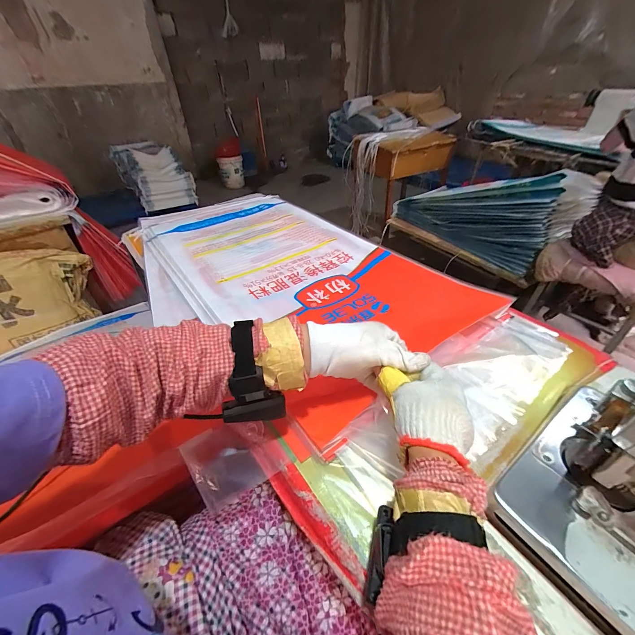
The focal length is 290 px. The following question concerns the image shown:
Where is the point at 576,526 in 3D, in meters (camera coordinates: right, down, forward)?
(0.243, 0.196, 0.270)

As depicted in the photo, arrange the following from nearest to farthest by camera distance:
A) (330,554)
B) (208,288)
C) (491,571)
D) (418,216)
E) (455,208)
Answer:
(491,571), (330,554), (208,288), (455,208), (418,216)

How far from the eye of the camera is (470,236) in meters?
1.58

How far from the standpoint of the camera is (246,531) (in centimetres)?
38.5

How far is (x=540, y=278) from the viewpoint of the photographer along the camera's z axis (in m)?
1.30

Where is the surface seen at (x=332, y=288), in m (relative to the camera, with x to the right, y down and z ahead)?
(0.032, -0.062, 0.609)

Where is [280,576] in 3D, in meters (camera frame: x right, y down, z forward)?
(-0.045, 0.318, 0.355)

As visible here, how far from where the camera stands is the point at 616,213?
1.09 metres

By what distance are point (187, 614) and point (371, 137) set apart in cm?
227.8

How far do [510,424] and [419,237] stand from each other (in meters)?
1.69

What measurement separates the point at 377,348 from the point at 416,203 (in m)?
1.81

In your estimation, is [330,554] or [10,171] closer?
[330,554]

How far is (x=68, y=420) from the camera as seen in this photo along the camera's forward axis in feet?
0.70

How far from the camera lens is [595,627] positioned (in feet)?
0.85

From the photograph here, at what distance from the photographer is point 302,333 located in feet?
0.99

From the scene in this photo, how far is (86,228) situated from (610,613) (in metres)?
1.41

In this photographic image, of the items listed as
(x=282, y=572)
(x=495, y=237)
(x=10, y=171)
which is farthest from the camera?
(x=495, y=237)

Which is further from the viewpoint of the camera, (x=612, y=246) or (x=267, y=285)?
(x=612, y=246)

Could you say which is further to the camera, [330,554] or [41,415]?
[330,554]

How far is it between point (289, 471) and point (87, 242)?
113.1 centimetres

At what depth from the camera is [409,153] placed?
1938 mm

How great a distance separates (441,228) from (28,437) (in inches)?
75.52

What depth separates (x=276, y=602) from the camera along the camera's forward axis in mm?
343
